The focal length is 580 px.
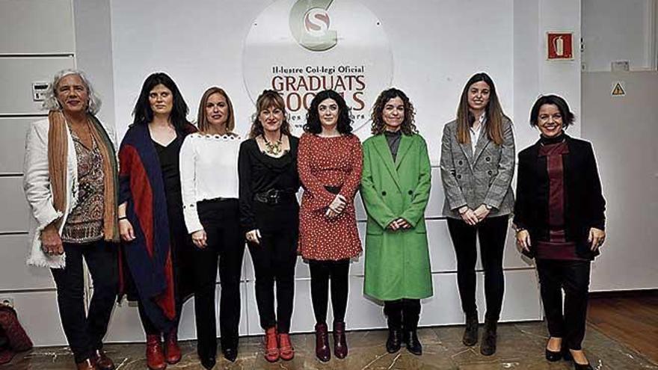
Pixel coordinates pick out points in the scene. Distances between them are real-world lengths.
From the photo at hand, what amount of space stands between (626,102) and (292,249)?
2839mm

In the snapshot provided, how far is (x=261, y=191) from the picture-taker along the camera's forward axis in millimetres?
2969

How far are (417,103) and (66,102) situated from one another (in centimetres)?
214

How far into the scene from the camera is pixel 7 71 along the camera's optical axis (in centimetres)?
339

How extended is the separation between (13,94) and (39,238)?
1140 mm

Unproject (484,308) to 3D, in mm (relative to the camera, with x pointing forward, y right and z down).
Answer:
(3707, 992, 789)

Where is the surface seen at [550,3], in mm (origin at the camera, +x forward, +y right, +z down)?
(3623, 1385, -1135)

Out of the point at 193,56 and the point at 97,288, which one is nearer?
the point at 97,288

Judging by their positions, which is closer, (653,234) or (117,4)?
(117,4)

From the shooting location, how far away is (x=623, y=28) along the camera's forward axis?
4.41 m

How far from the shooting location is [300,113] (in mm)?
3770

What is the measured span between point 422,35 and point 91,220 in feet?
7.67

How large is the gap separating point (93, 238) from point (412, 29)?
2340 millimetres

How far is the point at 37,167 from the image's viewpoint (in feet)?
8.96

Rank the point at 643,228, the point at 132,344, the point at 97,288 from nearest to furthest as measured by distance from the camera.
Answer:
the point at 97,288 → the point at 132,344 → the point at 643,228

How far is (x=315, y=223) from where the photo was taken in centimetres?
299

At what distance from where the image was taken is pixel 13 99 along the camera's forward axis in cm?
340

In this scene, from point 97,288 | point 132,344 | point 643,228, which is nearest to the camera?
point 97,288

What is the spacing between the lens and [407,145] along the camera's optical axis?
3.09 m

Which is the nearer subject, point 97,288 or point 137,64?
point 97,288

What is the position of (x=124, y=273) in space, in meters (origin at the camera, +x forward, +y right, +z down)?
(3.01, -1.06, 0.46)

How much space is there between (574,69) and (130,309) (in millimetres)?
3147

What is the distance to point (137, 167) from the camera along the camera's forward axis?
2.88m
